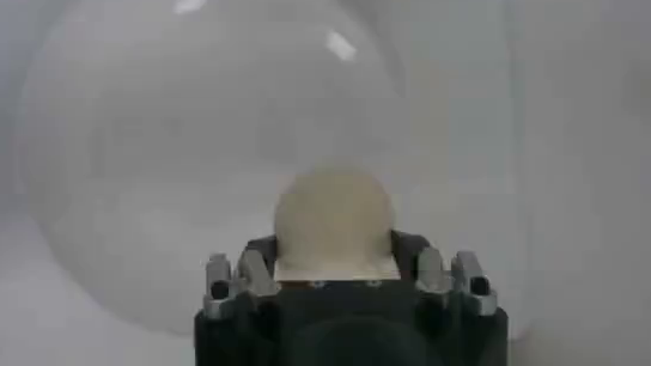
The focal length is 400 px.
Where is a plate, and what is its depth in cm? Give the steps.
Pixel: (148, 141)
Edge pixels: (45, 230), (347, 11)
Size in the image = sqrt((347 - 45)**2 + (230 - 11)**2) = 373 px
True size ~ 31.0 cm
Depth = focal length * true size / size in the image = 400 * 31.0 / 373 = 33.2 cm
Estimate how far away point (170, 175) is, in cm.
32.4
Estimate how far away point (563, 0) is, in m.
0.38
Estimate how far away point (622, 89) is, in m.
0.34
